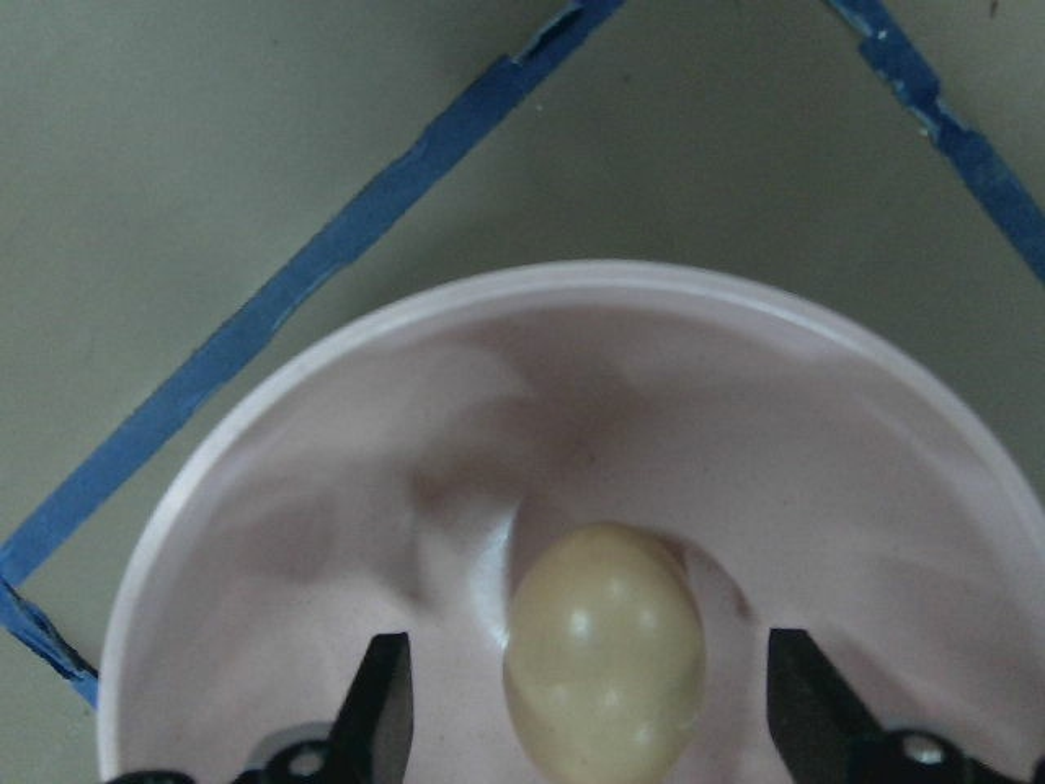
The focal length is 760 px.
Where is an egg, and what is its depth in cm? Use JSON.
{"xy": [604, 654], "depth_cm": 15.2}
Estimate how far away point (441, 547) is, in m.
0.170
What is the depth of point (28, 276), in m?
0.170
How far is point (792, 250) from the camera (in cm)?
17.3
